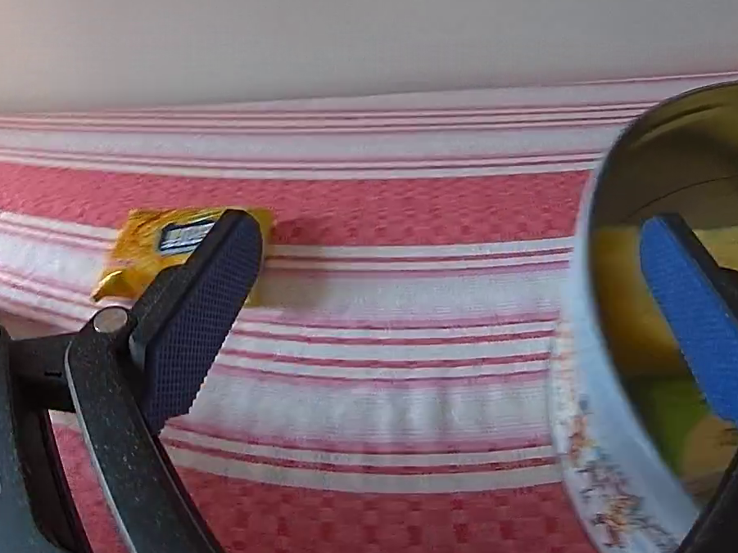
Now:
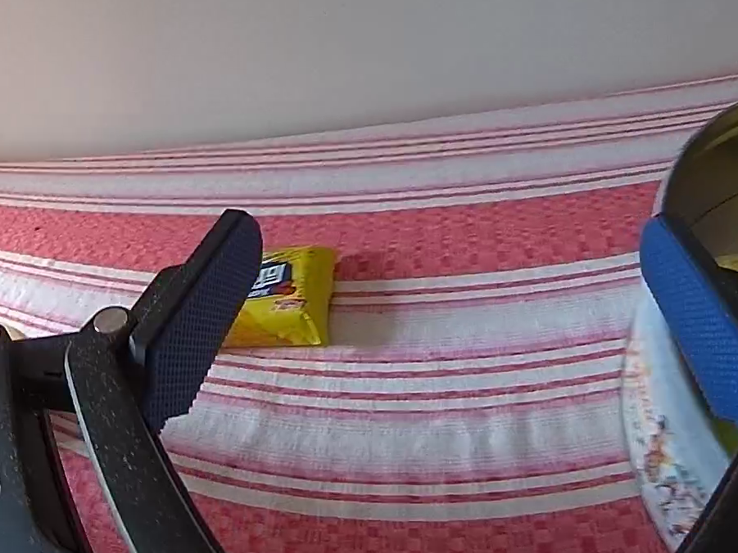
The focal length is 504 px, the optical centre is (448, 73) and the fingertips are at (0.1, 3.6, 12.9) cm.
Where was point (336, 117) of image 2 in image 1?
[281, 86]
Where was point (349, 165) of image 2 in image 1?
[293, 134]
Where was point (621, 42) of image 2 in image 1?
[572, 32]
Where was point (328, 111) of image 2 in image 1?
[277, 80]
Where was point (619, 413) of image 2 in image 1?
[545, 395]
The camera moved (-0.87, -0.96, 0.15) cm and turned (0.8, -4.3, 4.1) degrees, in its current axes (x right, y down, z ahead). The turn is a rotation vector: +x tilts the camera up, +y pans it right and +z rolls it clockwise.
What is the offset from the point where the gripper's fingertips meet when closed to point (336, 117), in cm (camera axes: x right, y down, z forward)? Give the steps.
In image 1: (281, 86)
Lens distortion: small
Without the rotation = (281, 86) rotated by (-0.8, 4.3, -4.1) degrees = (323, 103)
Shift in y = 103 − 117 = -14 px
Pixels from centre = 103 − 73 = 30 px
Depth = (focal length × move down − pixels from centre × move ahead) ÷ shift = (504 × (-0.96) − 30 × 0.15) ÷ (-14) = (-483.84 − 4.5) ÷ (-14) = -488.34 ÷ (-14) = 34.9 cm
Right of the camera ≈ -7.9 cm
Down from the camera ≈ 3.1 cm
Offset = (right, down, depth) − fingertips = (-7.9, 3.1, 34.9) − (0.1, 3.6, 12.9) = (-8.0, -0.5, 22.0) cm
Between the fingers? no
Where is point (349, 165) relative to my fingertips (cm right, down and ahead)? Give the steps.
In image 1: (293, 134)
Lens distortion: small
Without the rotation = (293, 134) rotated by (-0.8, 4.3, -4.1) degrees = (338, 149)
Shift in y = 149 − 165 = -16 px
Pixels from centre = 149 − 73 = 76 px
Depth = (focal length × move down − pixels from centre × move ahead) ÷ shift = (504 × (-0.96) − 76 × 0.15) ÷ (-16) = (-483.84 − 11.4) ÷ (-16) = -495.24 ÷ (-16) = 31.0 cm
Right of the camera ≈ -6.2 cm
Down from the camera ≈ 5.8 cm
Offset = (right, down, depth) − fingertips = (-6.2, 5.8, 31.0) − (0.1, 3.6, 12.9) = (-6.3, 2.2, 18.1) cm
Between the fingers? no
